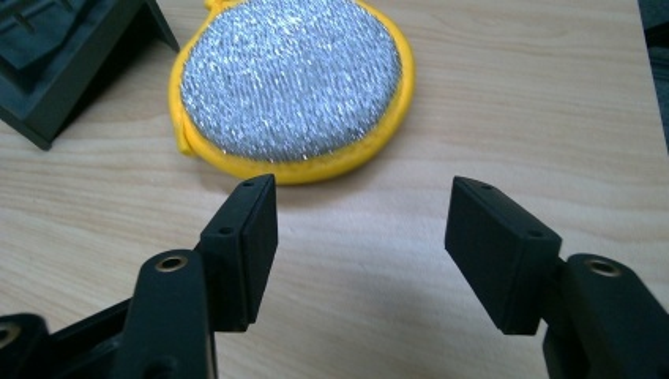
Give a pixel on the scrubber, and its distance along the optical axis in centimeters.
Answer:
(291, 81), 15.0 centimeters

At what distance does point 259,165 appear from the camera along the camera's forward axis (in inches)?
5.69

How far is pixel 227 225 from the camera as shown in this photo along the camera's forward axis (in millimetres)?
74

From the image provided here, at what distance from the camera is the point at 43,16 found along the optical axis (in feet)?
0.541

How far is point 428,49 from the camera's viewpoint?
197 mm

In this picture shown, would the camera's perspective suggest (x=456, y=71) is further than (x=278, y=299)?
Yes

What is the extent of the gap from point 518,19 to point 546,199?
12.2cm

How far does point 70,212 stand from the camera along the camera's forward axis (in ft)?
0.528

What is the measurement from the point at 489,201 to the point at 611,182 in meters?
0.107

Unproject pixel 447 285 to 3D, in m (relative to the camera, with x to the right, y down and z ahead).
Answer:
(0.045, 0.038, 0.135)

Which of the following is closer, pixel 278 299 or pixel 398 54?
pixel 278 299

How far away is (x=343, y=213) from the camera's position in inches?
5.97

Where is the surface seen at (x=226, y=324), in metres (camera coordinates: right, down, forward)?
(-0.023, 0.029, 0.074)

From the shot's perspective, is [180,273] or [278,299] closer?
[180,273]

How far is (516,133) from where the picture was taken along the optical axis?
0.543 ft

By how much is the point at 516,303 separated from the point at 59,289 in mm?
173

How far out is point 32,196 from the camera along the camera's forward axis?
0.546ft

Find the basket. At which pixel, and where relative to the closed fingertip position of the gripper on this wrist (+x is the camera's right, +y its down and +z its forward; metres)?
(70, 71), offset (-0.140, -0.065, 0.056)

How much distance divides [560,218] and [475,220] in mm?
84
